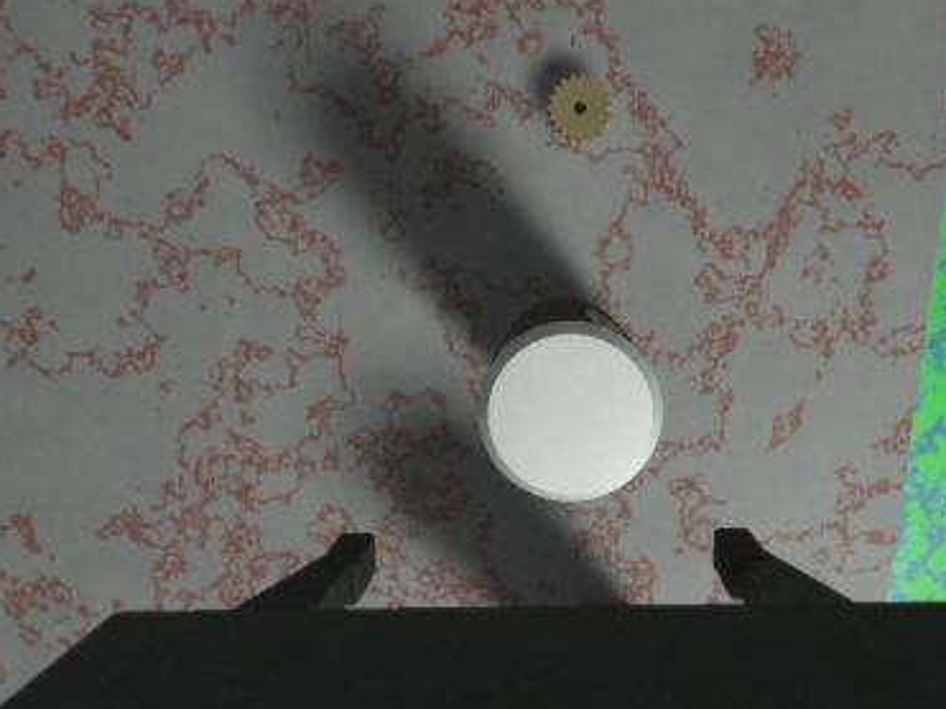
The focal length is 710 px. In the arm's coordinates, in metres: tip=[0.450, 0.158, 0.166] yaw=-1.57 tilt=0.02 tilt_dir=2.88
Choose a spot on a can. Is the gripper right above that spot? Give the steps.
Can: at (569, 404)
Spot straight below the gripper: (547, 428)
Error right in the picture ≈ 0.008 m
Error up in the picture ≈ 0.009 m
Picture right, in the arm's axes = (cos(yaw), sin(yaw)) = (cos(-1.57), sin(-1.57)) = (0.001, -1.000)
Picture up, in the arm's axes = (-sin(yaw), cos(yaw)) = (1.000, 0.001)
Move = error right × picture right + error up × picture up = 0.008 × (0.001, -1.000) + 0.009 × (1.000, 0.001) = (0.009, -0.008) m
Target = tip + move = (0.450, 0.158) + (0.009, -0.008) = (0.459, 0.150) m
Length of the move = √(0.009² + (-0.008)²) = 0.012 m
Lined up (within 0.02 m)? 0.012 < 0.02, so yes
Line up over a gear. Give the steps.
Gear: at (580, 98)
Spot straight below the gripper: (547, 428)
Error right in the picture ≈ 0.017 m
Error up in the picture ≈ 0.131 m
Picture right, in the arm's axes = (cos(yaw), sin(yaw)) = (cos(-1.57), sin(-1.57)) = (0.001, -1.000)
Picture up, in the arm's axes = (-sin(yaw), cos(yaw)) = (1.000, 0.001)
Move = error right × picture right + error up × picture up = 0.017 × (0.001, -1.000) + 0.131 × (1.000, 0.001) = (0.131, -0.017) m
Target = tip + move = (0.450, 0.158) + (0.131, -0.017) = (0.581, 0.141) m
Length of the move = √(0.131² + (-0.017)²) = 0.132 m
Already lined up (within 0.02 m)? 0.132 ≥ 0.02, so no
